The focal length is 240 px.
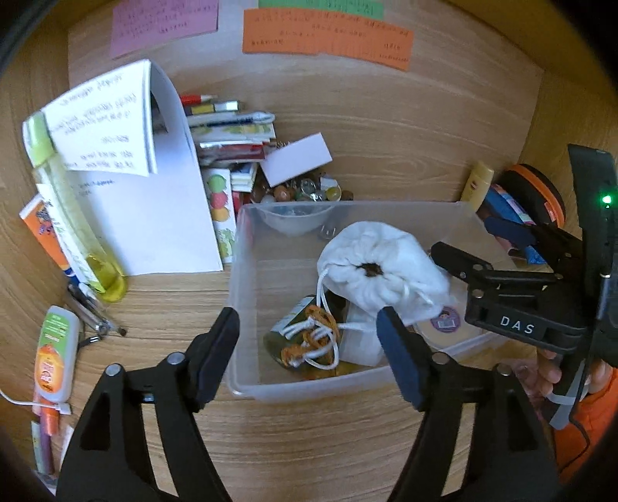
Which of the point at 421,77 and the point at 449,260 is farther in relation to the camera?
the point at 421,77

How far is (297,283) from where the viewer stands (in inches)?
9.57

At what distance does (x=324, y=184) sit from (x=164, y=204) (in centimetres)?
17.5

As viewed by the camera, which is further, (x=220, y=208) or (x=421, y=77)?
(x=421, y=77)

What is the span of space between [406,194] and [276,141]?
0.227m

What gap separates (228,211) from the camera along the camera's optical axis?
0.706 ft

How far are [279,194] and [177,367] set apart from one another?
203 millimetres

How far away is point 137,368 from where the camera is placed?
0.155 m

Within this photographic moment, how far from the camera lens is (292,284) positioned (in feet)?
0.797

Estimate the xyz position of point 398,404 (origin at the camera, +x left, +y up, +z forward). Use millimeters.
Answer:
(-74, -128, 157)

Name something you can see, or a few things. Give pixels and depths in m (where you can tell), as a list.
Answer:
- counter (386, 135): 0.294 m
- green-capped bottle (77, 216)
- clear bin (247, 294)

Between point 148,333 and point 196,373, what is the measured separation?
0.172m

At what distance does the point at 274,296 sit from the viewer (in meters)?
0.229

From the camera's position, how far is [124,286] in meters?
0.209

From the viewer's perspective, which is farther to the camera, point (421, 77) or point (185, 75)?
point (421, 77)

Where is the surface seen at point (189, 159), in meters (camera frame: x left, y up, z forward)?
(0.092, 0.069, 0.156)

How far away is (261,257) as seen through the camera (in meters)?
0.263

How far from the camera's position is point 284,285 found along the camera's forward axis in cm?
23.9
